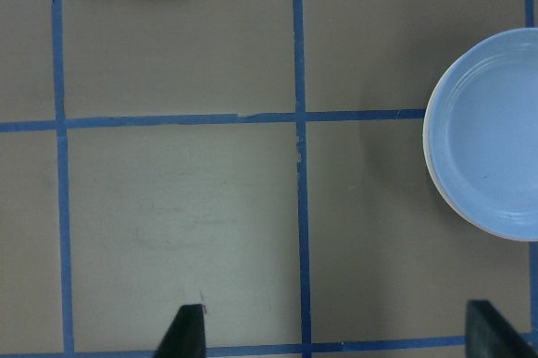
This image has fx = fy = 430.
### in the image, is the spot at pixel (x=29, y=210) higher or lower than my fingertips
higher

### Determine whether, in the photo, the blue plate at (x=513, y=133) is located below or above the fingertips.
above

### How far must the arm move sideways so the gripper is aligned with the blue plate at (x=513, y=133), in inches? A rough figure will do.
8 in to the right

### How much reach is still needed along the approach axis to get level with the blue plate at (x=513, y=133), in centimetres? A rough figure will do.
about 29 cm

